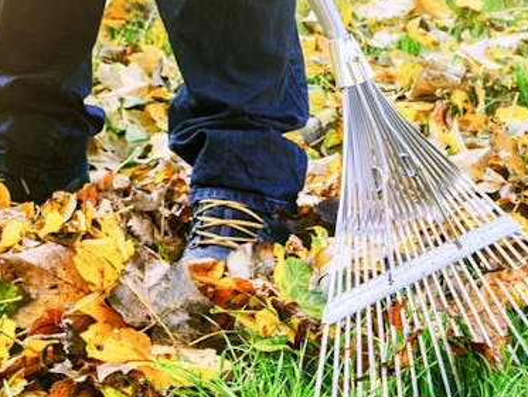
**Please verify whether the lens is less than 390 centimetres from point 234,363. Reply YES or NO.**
YES

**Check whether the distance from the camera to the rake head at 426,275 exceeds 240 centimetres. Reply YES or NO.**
NO

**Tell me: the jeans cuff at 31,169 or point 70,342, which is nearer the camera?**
point 70,342

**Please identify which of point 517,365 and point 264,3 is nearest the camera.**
point 517,365

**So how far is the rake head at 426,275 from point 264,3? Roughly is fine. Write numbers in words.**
fifty-two centimetres

